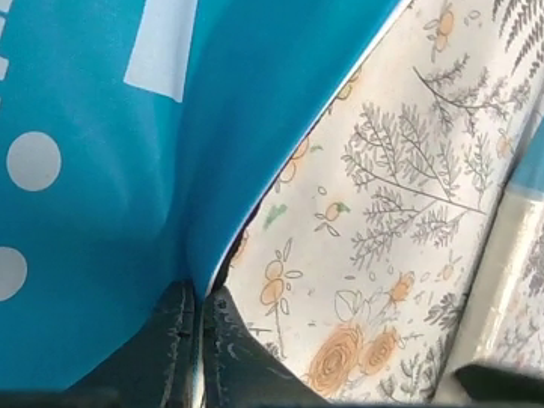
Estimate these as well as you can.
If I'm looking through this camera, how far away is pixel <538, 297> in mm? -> 488
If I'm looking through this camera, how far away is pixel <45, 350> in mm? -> 141
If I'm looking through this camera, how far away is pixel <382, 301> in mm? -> 305
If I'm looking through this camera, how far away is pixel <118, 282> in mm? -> 146
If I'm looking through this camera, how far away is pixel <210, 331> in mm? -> 108
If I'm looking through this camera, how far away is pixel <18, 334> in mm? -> 136
